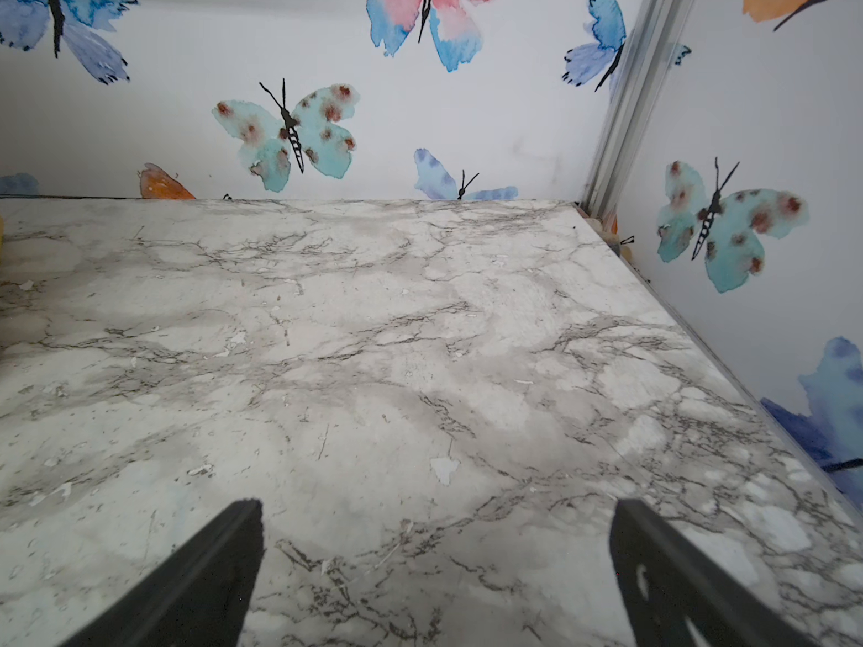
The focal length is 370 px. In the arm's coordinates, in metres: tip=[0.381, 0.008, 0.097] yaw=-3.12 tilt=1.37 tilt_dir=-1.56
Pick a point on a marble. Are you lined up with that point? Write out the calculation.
Marble: pixel (421, 372)
Spot straight below the gripper: (411, 633)
Offset right in the picture ≈ 0.002 m
Offset up in the picture ≈ 0.129 m
Picture right, in the arm's axes = (cos(yaw), sin(yaw)) = (cos(-3.12), sin(-3.12)) = (-1.000, -0.022)
Picture up, in the arm's axes = (-sin(yaw), cos(yaw)) = (0.022, -1.000)
Move = offset right × picture right + offset up × picture up = 0.002 × (-1.000, -0.022) + 0.129 × (0.022, -1.000) = (0.001, -0.129) m
New position = tip + move = (0.381, 0.008) + (0.001, -0.129) = (0.382, -0.121) m
Length of the move = √(0.001² + (-0.129)²) = 0.129 m
Lined up (within 0.02 m)? 0.129 ≥ 0.02, so no
